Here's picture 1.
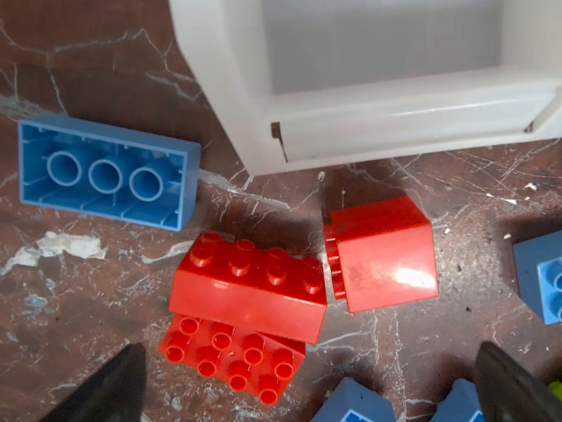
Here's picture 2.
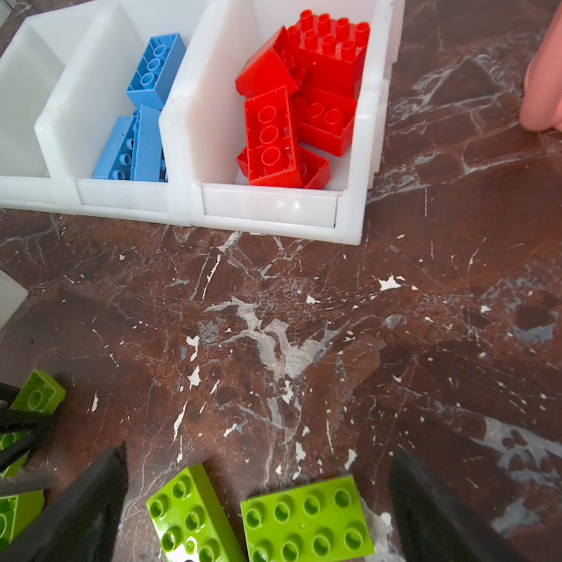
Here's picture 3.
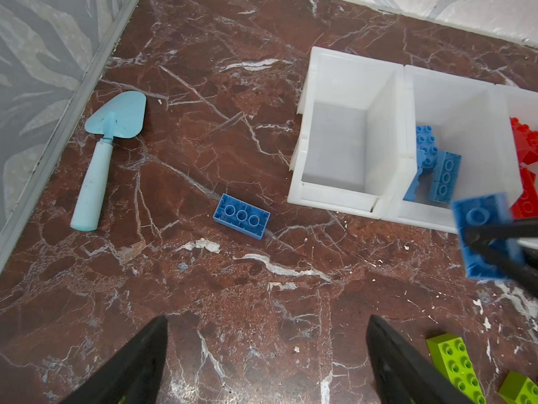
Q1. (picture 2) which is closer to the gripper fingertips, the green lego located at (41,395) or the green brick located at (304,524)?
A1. green brick

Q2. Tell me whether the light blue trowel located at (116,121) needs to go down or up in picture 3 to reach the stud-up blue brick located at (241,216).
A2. down

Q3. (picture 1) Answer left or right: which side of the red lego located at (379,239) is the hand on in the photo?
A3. left

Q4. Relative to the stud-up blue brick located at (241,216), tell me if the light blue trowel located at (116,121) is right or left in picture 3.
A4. left

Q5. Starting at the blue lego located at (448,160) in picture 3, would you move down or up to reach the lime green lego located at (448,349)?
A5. down

